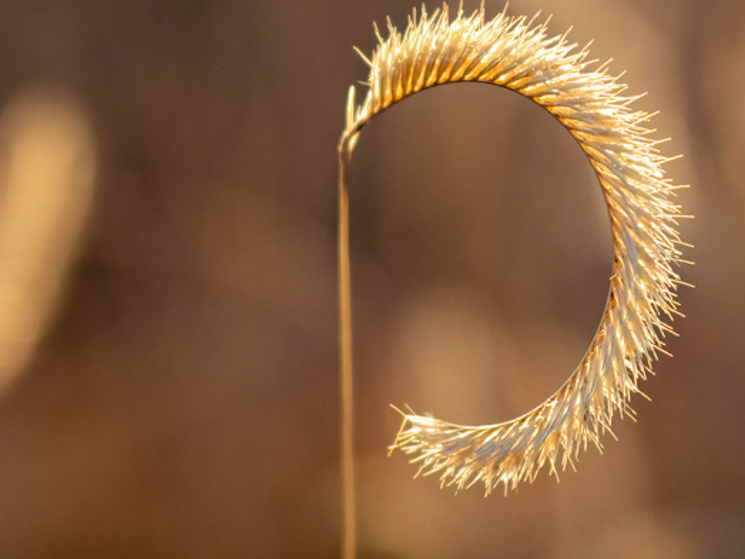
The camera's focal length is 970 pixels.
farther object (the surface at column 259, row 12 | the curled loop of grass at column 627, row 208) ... the surface at column 259, row 12
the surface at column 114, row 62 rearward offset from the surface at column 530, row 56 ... 2.5 centimeters
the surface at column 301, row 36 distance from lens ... 7.5 centimeters
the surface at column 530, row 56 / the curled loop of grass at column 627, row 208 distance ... 0.9 centimeters
